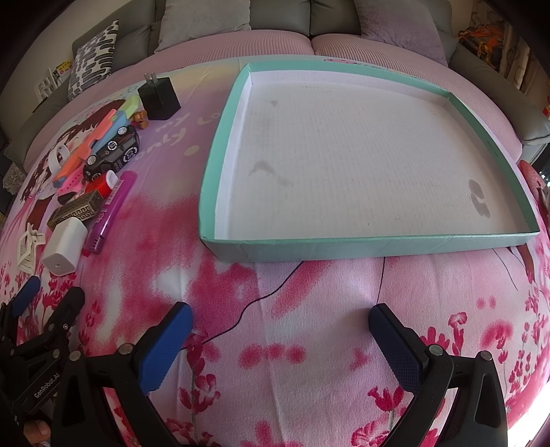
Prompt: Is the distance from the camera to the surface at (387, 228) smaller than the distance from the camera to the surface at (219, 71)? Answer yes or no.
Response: Yes

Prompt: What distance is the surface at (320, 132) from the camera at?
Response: 15.6 centimeters

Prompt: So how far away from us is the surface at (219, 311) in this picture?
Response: 10.4 centimeters

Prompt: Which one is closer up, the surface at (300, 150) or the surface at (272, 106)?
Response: The surface at (300, 150)

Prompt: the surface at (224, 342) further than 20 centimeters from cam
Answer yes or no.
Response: No

